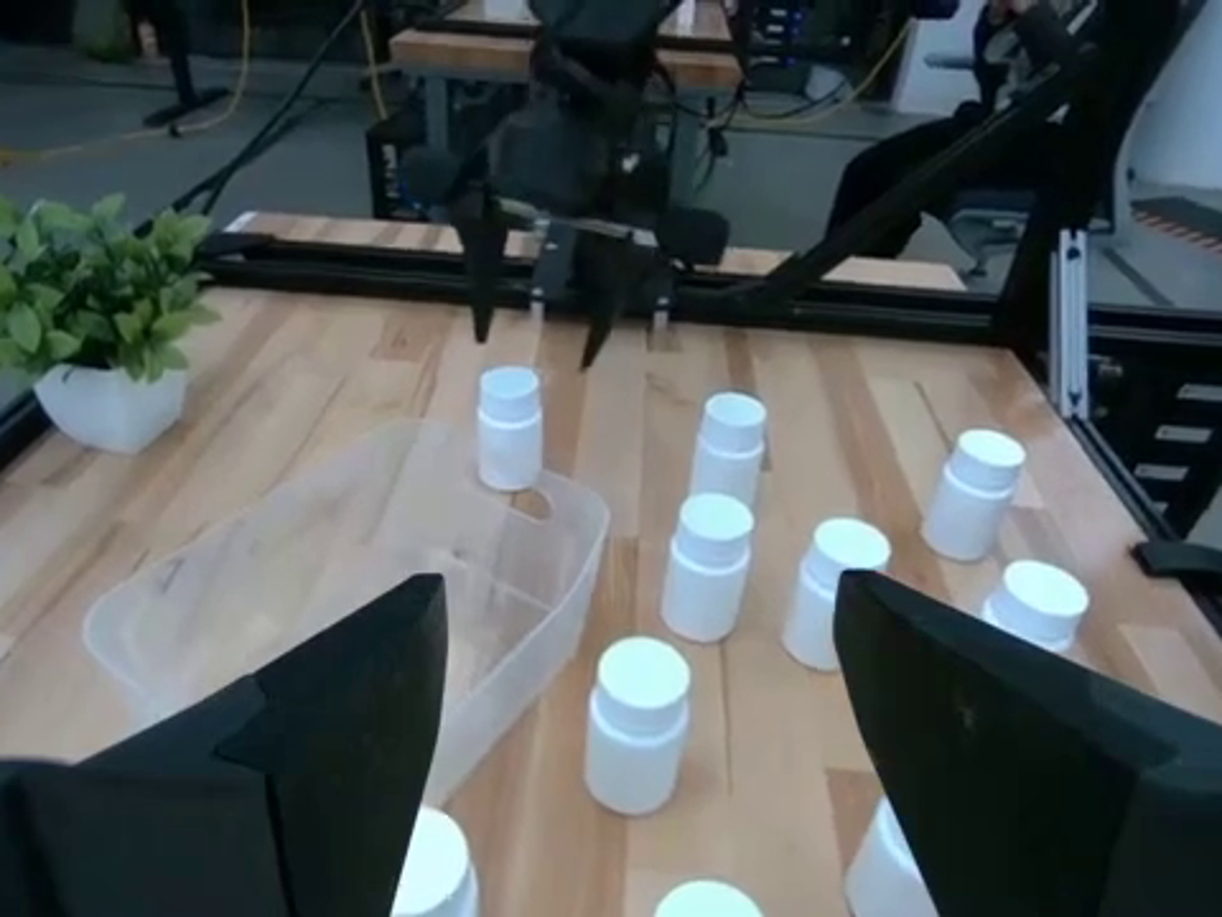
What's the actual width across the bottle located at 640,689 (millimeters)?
The bottle located at 640,689: about 38 millimeters.
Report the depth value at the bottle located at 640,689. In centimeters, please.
31.3 centimeters from the camera.
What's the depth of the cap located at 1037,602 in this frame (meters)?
Close to 0.361 meters.
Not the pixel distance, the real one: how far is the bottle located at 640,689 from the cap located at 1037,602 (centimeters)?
That's roughly 18.7 centimeters.
